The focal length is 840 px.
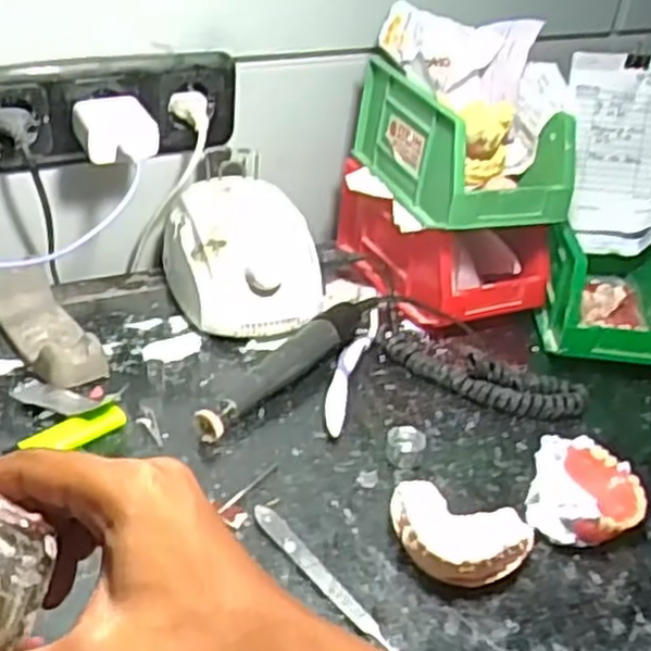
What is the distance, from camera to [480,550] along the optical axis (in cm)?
44.7

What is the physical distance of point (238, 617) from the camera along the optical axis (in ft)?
0.956

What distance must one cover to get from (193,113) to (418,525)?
0.375 m

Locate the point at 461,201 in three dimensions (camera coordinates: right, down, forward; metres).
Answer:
(0.093, -0.085, 0.584)

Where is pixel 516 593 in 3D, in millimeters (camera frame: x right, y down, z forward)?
(103, 145, 462)

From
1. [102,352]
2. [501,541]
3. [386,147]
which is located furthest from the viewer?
[386,147]

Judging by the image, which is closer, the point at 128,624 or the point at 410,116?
the point at 128,624

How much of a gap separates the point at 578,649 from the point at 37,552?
0.282 meters

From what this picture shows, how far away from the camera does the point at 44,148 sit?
632 millimetres

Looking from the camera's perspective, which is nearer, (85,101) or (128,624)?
(128,624)

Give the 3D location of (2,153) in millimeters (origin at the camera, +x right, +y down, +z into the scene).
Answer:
(-241, -128, 616)

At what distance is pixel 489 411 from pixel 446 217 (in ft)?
0.452

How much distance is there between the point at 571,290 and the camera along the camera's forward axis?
0.623 m

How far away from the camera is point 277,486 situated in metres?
0.510

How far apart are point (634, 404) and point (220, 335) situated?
302 mm

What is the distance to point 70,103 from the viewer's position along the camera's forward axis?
62.7 centimetres

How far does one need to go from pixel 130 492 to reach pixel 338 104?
0.509 metres

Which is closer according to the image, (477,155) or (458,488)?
(458,488)

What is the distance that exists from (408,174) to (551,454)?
24.1 cm

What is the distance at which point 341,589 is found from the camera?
0.444 m

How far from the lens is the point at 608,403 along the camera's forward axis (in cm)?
61.9

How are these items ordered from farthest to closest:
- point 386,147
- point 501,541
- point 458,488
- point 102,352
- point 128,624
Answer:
1. point 386,147
2. point 102,352
3. point 458,488
4. point 501,541
5. point 128,624

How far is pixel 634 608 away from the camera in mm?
459
